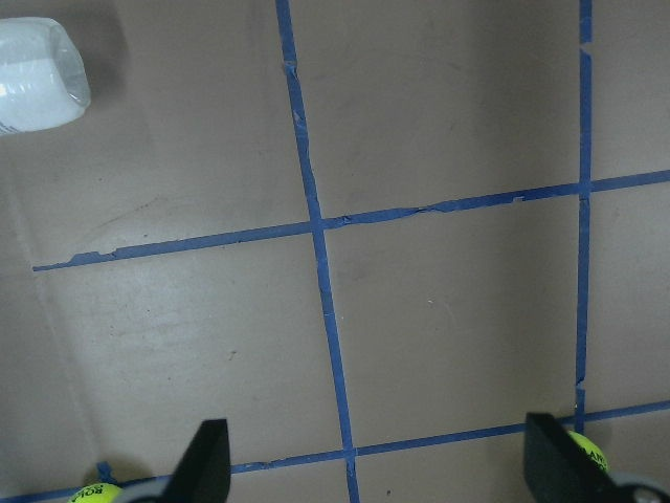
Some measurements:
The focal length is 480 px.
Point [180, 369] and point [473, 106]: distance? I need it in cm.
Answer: Looks like 35.4 cm.
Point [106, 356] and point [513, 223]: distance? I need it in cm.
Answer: Looks like 39.2 cm.
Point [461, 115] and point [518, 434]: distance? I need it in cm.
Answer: Looks like 32.8 cm.
